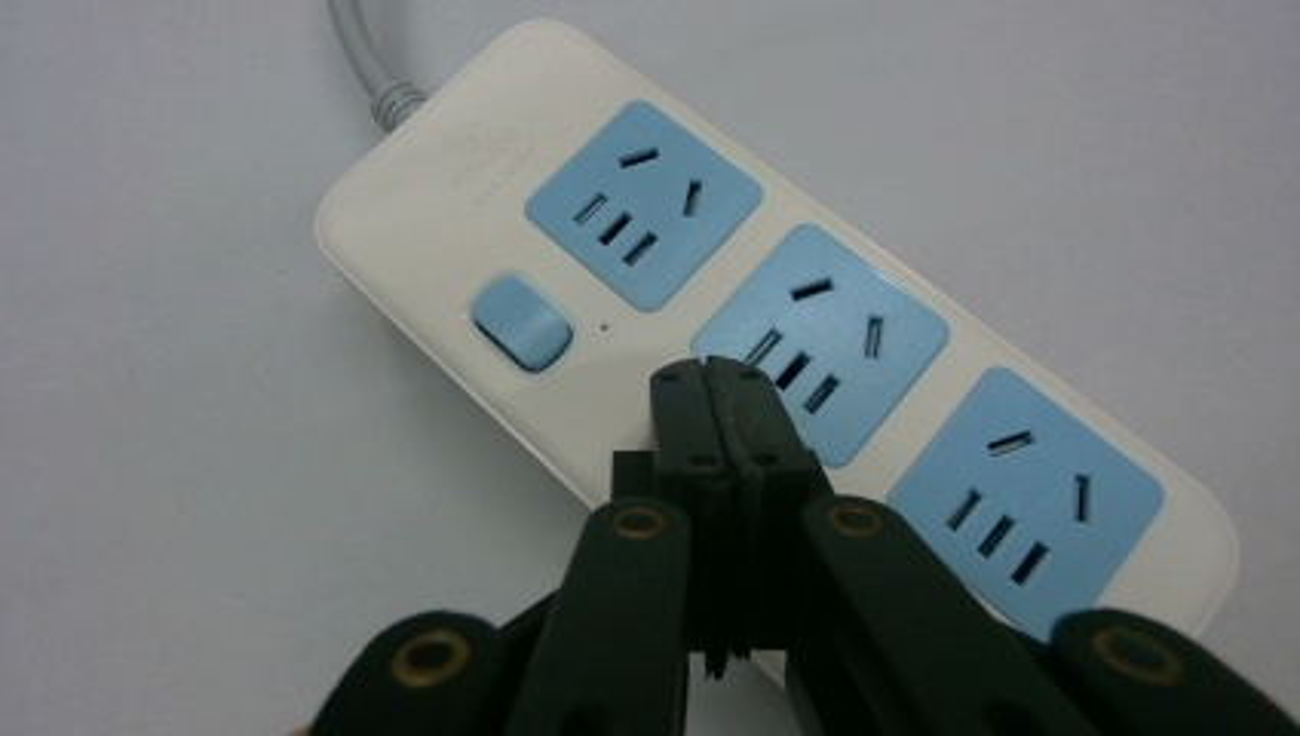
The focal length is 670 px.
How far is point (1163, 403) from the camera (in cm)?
14.2
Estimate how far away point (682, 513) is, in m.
0.07
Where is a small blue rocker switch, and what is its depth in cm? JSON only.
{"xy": [522, 320], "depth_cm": 11.9}
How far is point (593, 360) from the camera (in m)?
0.12
